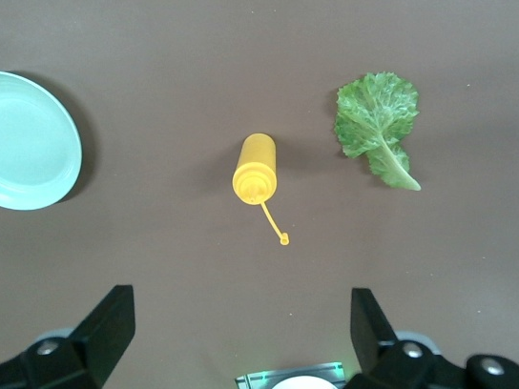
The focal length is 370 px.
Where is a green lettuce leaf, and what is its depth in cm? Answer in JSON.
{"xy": [378, 126], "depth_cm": 49.1}
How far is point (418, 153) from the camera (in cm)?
52.7
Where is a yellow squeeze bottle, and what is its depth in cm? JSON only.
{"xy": [254, 167], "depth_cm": 39.1}
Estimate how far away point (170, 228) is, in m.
0.57
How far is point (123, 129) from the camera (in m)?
0.52
